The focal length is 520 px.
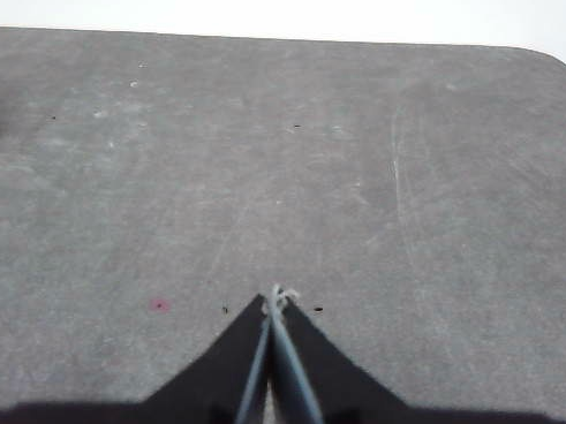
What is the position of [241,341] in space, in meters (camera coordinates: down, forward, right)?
(0.025, 0.100, -0.008)

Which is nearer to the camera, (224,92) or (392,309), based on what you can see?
(392,309)

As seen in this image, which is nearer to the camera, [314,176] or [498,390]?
[498,390]

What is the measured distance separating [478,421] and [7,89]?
1.858 ft

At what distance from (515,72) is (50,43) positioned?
1.897 feet

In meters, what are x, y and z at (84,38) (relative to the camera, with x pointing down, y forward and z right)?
(-0.224, 0.666, -0.255)

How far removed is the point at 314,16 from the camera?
2.305ft

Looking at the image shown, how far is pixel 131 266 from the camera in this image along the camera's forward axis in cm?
31.1

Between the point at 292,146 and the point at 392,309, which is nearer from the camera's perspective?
the point at 392,309

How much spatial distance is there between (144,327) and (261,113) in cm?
28.5

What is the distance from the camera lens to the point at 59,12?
688 mm

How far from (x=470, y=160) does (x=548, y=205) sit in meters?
0.076

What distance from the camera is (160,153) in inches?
16.83

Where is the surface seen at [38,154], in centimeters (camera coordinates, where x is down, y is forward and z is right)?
(-4.6, 41.3, -19.5)

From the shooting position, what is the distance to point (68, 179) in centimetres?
38.6

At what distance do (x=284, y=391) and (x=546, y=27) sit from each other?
0.764 metres

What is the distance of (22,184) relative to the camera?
376mm

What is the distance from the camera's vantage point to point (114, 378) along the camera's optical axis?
0.809 feet

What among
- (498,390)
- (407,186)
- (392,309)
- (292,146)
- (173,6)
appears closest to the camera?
(498,390)

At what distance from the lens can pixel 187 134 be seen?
461mm

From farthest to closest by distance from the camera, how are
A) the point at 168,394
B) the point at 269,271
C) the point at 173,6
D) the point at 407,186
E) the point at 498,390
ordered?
the point at 173,6, the point at 407,186, the point at 269,271, the point at 498,390, the point at 168,394

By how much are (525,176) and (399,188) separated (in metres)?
0.111

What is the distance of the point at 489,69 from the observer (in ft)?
2.142
